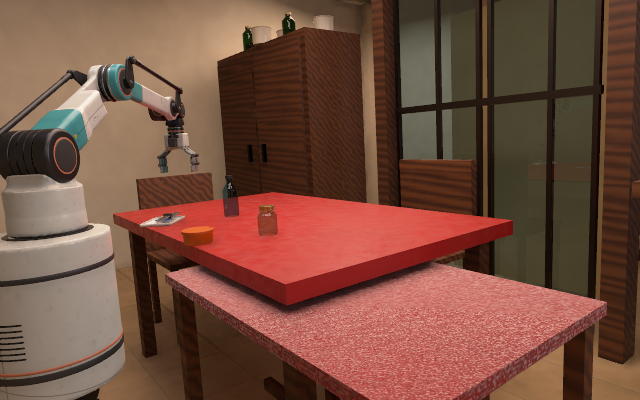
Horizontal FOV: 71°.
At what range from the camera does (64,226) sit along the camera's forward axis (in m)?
0.998

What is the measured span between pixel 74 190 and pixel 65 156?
0.079 metres

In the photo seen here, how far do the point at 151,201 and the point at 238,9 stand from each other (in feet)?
8.979

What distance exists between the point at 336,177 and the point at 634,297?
2003mm

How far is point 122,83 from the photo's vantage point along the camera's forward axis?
1.329 m

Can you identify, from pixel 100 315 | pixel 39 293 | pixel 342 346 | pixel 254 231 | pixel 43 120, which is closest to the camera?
pixel 342 346

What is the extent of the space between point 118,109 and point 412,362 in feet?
12.802

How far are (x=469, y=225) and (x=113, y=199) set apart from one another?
342.0 centimetres

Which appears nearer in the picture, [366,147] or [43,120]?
[43,120]

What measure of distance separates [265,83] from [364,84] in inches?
94.31

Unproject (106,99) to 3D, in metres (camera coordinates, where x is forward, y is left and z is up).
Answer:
(1.347, 0.639, 0.301)

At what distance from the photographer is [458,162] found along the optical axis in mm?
2317

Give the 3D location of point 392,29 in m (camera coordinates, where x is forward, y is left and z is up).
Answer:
(2.927, -0.472, 1.109)

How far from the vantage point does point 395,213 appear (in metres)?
1.840

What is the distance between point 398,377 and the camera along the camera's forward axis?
72.9cm

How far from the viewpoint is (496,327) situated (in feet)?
2.930

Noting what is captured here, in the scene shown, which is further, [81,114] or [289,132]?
[289,132]

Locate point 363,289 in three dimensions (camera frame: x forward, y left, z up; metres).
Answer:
(1.157, -0.112, -0.230)

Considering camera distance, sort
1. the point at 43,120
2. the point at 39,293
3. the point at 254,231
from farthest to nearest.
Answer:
the point at 254,231, the point at 43,120, the point at 39,293

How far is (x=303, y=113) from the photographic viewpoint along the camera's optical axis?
3.264 metres

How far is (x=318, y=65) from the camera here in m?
3.252

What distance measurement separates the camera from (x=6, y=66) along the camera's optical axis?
3472 millimetres
